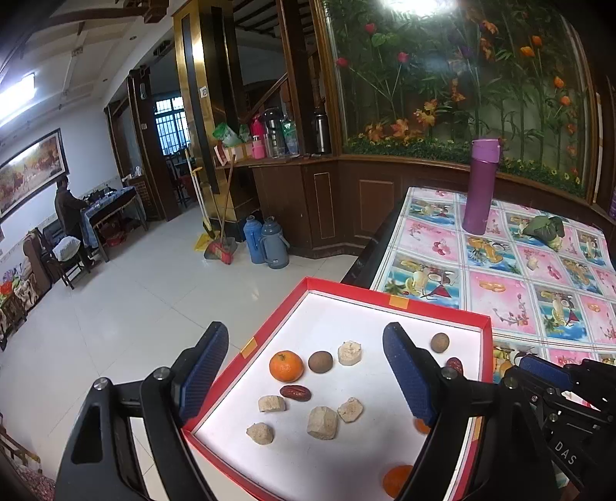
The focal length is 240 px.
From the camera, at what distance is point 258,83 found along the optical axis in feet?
12.152

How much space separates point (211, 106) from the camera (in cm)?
151.0

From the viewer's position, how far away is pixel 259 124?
162.5cm

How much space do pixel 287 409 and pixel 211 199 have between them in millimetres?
2142

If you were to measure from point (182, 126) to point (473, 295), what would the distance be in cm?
590.6

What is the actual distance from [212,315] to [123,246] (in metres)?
2.426

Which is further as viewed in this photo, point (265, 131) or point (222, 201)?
point (222, 201)

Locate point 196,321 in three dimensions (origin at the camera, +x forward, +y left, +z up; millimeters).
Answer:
(1369, 696, -384)

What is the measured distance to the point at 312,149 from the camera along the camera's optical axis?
1.510 m

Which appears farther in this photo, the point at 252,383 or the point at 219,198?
the point at 219,198

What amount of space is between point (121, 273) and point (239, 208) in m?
1.540

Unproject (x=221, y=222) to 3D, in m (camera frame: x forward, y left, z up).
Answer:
(2.089, 0.784, 0.358)

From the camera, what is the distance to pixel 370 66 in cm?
101.0

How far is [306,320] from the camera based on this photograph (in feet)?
0.987

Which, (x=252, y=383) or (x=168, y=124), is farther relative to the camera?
(x=168, y=124)

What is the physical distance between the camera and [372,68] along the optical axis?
39.75 inches

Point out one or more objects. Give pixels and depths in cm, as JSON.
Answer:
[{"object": "red date", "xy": [295, 392], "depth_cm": 20.4}, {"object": "orange mandarin", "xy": [286, 365], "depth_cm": 21.8}, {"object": "red tray", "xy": [347, 295], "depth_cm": 31.3}, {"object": "brown longan", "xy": [320, 361], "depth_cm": 22.8}]

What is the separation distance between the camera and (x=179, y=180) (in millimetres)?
3344
